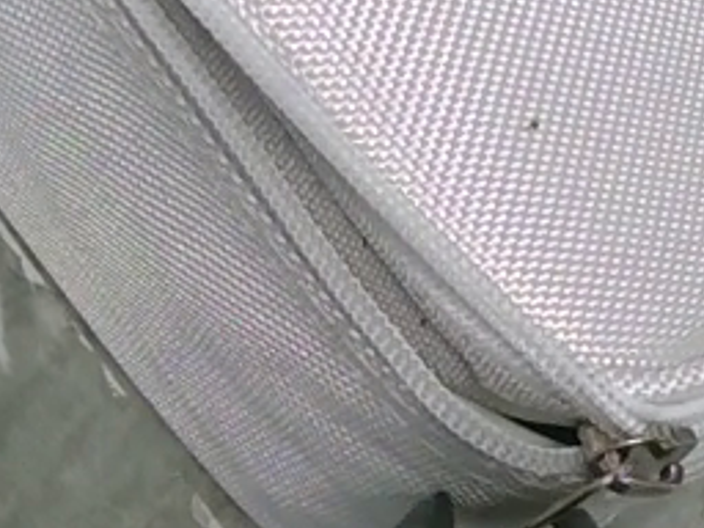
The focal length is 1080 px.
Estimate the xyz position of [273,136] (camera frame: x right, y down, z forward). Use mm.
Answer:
(-9, -15, 139)

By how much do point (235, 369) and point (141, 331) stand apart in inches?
0.99

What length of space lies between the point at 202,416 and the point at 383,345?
0.057 meters

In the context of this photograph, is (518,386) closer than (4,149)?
Yes

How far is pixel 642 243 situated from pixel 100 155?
0.081 m

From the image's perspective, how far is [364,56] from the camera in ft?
0.442

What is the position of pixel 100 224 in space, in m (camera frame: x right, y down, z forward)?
(-0.038, -0.006, 0.179)

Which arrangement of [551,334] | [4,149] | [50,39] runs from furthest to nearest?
[4,149] > [50,39] > [551,334]

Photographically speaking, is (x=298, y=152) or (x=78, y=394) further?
(x=78, y=394)

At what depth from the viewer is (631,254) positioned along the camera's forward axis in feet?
0.451

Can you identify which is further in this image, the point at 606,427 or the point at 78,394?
the point at 78,394

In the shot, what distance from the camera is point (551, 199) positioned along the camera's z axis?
0.136 metres

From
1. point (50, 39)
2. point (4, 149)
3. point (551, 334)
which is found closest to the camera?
point (551, 334)

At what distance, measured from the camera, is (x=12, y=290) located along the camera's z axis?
0.659ft

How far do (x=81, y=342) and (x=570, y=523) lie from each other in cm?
10.4

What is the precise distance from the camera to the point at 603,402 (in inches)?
5.05

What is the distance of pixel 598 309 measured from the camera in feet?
0.438

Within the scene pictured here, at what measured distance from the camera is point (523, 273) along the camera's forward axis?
0.132 meters

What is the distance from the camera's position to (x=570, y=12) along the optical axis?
0.147 m

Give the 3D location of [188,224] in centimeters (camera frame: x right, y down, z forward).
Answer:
(-2.2, -0.5, 15.9)

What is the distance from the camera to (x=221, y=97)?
0.140 metres
